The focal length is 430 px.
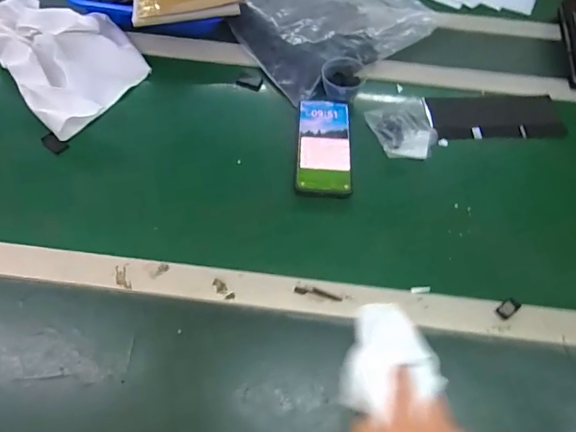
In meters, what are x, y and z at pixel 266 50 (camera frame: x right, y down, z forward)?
(-0.033, -0.256, 0.674)

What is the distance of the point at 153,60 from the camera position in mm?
699

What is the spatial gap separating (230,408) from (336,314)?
0.150m

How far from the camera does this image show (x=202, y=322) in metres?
0.490

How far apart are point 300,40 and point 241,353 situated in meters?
0.468

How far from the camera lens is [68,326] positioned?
49.0cm

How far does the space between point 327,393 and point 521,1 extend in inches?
31.96

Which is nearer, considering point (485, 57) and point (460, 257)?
point (460, 257)

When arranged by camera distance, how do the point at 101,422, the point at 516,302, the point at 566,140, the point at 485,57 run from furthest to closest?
the point at 485,57
the point at 566,140
the point at 516,302
the point at 101,422

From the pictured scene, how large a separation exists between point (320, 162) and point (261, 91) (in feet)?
0.544

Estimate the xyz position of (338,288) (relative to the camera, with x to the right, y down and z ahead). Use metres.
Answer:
(0.058, 0.084, 0.500)

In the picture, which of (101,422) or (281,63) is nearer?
(101,422)

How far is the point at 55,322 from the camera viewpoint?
49.2 cm

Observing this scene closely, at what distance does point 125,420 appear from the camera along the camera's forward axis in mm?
455

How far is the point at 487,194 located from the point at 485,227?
51 mm

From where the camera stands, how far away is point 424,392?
1.344 feet

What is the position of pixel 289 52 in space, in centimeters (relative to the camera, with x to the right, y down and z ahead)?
(0.2, -25.0, 66.6)

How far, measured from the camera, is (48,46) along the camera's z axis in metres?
0.639

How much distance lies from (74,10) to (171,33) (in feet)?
0.488

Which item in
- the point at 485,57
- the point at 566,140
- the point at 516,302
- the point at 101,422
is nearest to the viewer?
the point at 101,422

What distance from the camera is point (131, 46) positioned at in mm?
681

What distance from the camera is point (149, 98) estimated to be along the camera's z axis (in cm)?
65.2

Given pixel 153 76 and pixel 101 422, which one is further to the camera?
pixel 153 76
